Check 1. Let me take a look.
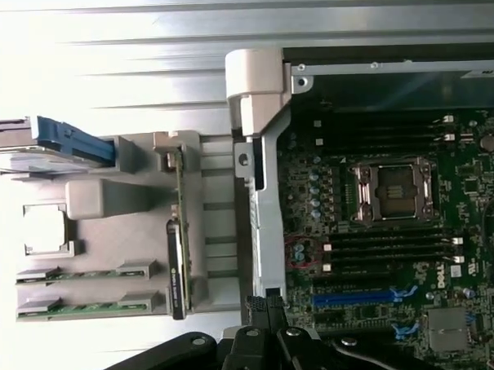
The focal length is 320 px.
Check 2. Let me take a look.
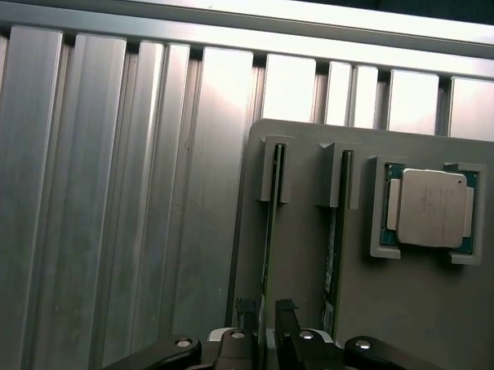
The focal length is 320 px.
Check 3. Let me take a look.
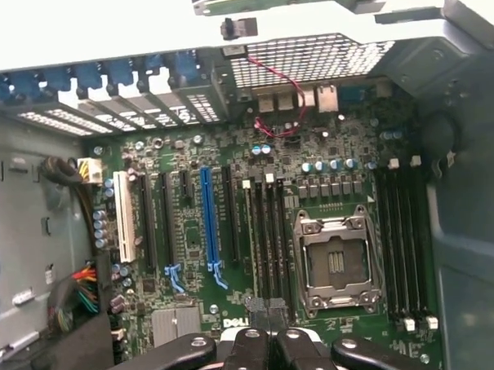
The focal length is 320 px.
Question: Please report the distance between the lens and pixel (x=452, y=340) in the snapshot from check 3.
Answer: 28.7 cm

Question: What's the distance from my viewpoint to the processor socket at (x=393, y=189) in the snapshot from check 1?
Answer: 36.1 cm

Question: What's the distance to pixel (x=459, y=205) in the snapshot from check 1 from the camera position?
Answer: 36.4 cm

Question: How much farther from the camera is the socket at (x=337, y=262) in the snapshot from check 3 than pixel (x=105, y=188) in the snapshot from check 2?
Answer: 11.2 cm

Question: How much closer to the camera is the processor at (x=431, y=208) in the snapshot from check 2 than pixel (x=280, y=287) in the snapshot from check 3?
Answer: 13.3 cm

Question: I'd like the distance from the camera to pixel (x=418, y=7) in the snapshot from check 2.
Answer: 111.0 cm

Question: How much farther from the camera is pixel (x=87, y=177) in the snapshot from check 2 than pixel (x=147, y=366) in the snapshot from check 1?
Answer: 11.1 cm

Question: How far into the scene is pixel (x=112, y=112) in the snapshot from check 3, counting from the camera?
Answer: 25.3 cm

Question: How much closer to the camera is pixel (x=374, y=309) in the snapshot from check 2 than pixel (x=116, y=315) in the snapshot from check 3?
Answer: 13.1 cm

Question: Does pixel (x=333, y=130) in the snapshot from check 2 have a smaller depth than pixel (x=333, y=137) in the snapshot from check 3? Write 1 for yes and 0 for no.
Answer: 1

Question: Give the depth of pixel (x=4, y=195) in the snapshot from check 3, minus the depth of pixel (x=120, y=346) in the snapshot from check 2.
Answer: 3.4 cm

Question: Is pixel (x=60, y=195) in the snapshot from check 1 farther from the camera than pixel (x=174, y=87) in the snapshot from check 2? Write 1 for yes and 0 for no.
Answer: 1

